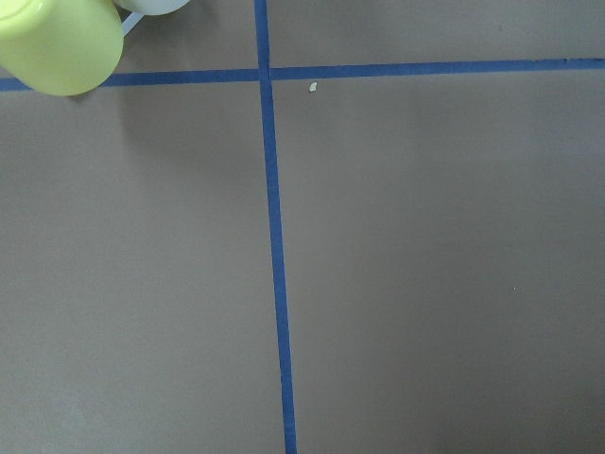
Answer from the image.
Input: How far does the camera sit from the point at 87,262? Answer in mm. A rough figure will do. Format: JSON
Output: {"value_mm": 358}
Input: What is the depth value of the point at 263,319? Answer in mm. A rough figure will do. Format: JSON
Output: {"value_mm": 377}
Input: How far away does the point at 142,367 sit from the point where this was shot? Answer in mm. A rough figure will do. Format: JSON
Output: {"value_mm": 369}
Input: What's the z-distance of the point at 298,142 from the camera? Answer in mm. A rough figure will do. Format: JSON
Output: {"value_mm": 369}
Input: How far off is the point at 112,409 from whoever took this picture? Answer in mm. A rough figure will do. Format: JSON
Output: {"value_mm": 369}
